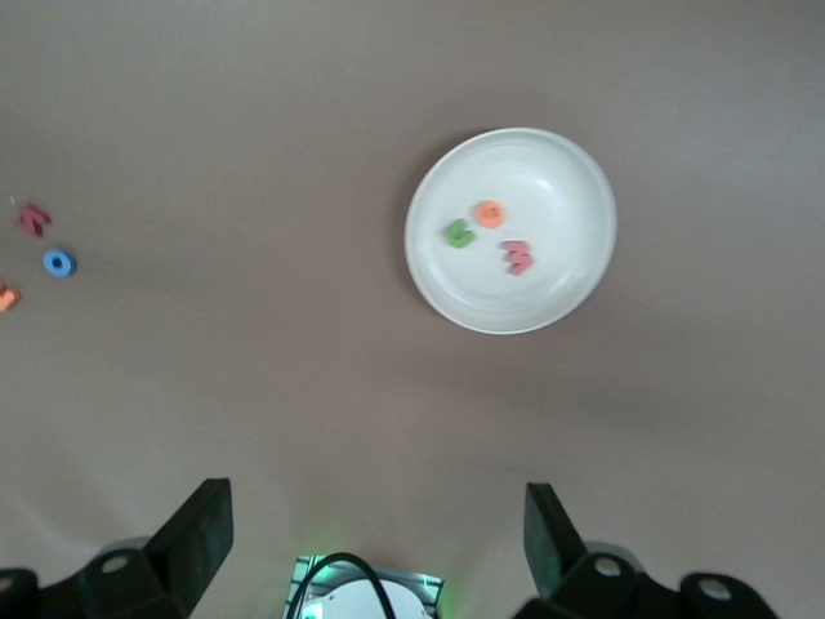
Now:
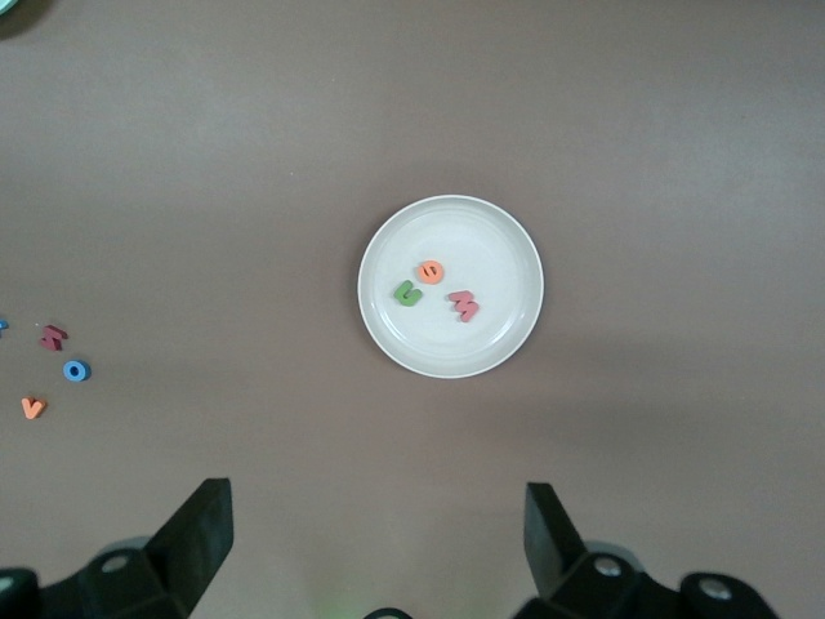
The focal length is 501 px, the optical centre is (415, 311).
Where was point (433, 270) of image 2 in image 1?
[493, 212]
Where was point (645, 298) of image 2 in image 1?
[705, 279]
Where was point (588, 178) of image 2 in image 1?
[683, 137]
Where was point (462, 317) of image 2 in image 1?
[512, 270]
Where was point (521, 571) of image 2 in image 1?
[514, 529]
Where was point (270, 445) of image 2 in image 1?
[276, 375]
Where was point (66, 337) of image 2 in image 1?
[49, 221]
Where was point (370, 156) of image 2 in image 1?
[446, 65]
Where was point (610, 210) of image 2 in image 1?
[696, 178]
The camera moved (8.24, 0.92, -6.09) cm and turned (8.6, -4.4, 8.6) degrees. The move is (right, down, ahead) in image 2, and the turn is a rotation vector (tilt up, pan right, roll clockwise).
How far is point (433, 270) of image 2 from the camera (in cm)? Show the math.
In image 1: (493, 212)
Lens distortion: small
Corrected for the turn = (493, 212) rotated by (-8.6, 4.4, -8.6) degrees = (521, 274)
Shift in x = 521 − 433 = 88 px
Pixels from centre = 521 − 415 = 106 px
Depth = (focal length × move right − pixels from centre × move ahead) / shift = (501 × 8.24 − 106 × (-6.09)) / 88 = (4128.24 − (-645.54)) / 88 = 4773.78 / 88 = 54.2 cm
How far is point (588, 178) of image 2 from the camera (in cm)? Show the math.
In image 1: (683, 137)
Lens distortion: small
Corrected for the turn = (683, 137) rotated by (-8.6, 4.4, -8.6) degrees = (697, 172)
Shift in x = 697 − 588 = 109 px
Pixels from centre = 697 − 415 = 282 px
Depth = (focal length × move right − pixels from centre × move ahead) / shift = (501 × 8.24 − 282 × (-6.09)) / 109 = (4128.24 − (-1717.38)) / 109 = 5845.62 / 109 = 53.6 cm
